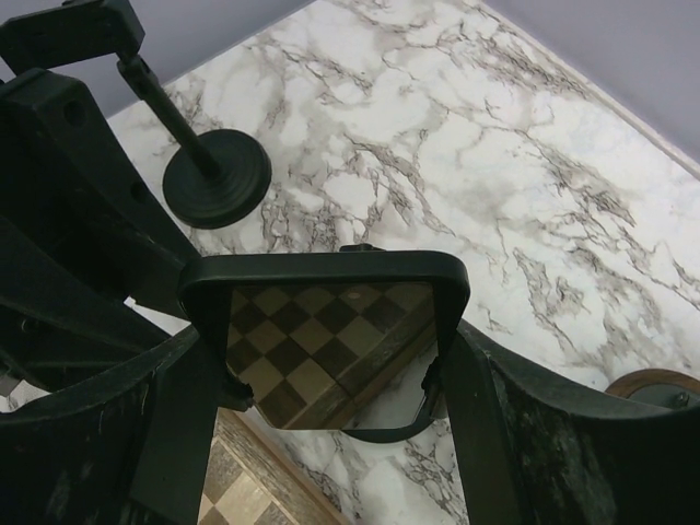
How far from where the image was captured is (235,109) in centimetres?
47.8

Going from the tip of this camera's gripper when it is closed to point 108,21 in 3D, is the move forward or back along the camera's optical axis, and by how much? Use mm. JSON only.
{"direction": "forward", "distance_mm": 84}

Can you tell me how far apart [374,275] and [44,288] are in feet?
0.336

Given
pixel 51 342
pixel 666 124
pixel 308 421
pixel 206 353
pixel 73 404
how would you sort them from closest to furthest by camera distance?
pixel 73 404
pixel 206 353
pixel 51 342
pixel 308 421
pixel 666 124

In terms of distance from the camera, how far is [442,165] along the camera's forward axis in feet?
1.340

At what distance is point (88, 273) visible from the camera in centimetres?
17.3

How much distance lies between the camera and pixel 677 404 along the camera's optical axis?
28.8cm

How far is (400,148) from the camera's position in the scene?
424 millimetres

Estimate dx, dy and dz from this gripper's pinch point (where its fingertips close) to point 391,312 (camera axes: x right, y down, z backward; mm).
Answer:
(16, -8, 41)

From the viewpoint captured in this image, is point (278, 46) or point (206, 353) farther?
point (278, 46)

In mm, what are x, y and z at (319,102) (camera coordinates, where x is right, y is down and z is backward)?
(-36, -176, -463)

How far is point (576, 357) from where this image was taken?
1.066 feet

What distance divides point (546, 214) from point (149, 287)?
32.4 centimetres

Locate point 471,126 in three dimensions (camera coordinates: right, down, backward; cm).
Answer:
(11.7, -13.6, -42.1)

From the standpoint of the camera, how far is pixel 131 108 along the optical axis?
0.506m

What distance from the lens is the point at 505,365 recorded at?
0.093 metres

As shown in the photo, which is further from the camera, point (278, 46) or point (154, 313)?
point (278, 46)

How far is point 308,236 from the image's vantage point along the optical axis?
1.314ft

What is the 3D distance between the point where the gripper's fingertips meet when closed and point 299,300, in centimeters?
4.9

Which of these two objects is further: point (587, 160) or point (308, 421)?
point (587, 160)

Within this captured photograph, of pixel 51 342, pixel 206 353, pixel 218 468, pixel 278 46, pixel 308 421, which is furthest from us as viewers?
pixel 278 46

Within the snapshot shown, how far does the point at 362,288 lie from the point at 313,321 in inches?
0.81

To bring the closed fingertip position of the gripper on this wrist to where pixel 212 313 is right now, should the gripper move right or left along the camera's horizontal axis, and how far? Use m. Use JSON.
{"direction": "left", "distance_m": 0.029}

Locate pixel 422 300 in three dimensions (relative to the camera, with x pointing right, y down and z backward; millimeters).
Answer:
(17, 8, -103)

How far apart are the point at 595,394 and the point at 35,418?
0.311ft

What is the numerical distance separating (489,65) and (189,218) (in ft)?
1.133

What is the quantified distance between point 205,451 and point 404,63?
1.476 ft
